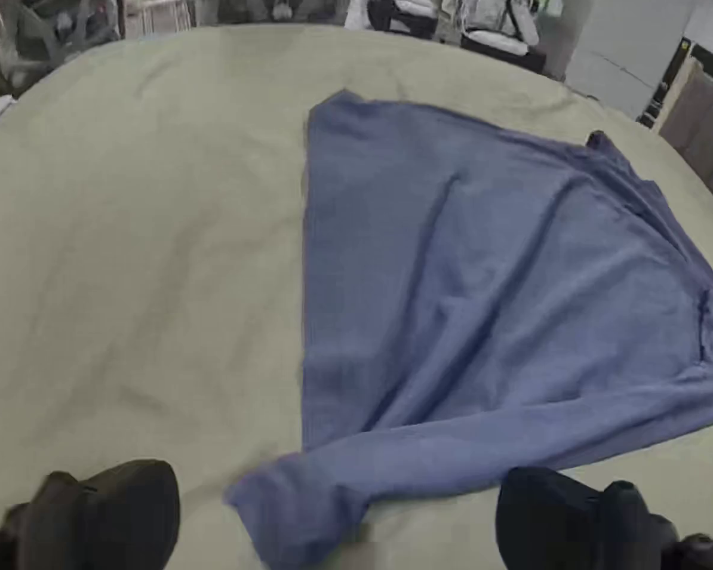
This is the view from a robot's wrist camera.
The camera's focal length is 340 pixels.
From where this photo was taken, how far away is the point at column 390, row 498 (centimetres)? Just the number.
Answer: 14.9
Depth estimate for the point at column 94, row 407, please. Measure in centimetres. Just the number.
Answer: 15.0
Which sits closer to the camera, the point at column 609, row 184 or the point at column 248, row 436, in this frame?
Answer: point at column 248, row 436
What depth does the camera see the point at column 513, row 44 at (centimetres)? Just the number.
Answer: 214.5
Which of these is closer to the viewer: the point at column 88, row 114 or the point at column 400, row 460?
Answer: point at column 400, row 460
